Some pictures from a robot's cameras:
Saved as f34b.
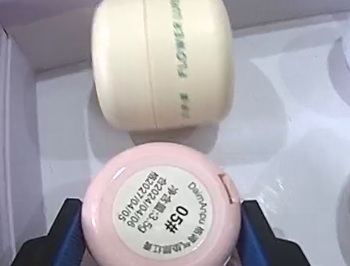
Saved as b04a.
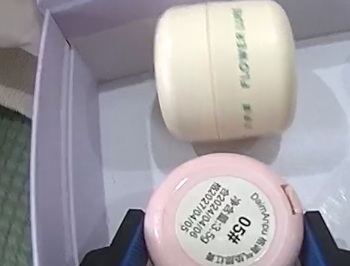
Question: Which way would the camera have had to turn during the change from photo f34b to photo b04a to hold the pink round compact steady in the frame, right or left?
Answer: Right.

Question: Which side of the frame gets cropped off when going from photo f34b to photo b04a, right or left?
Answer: Right.

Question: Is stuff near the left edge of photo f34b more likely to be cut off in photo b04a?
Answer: No.

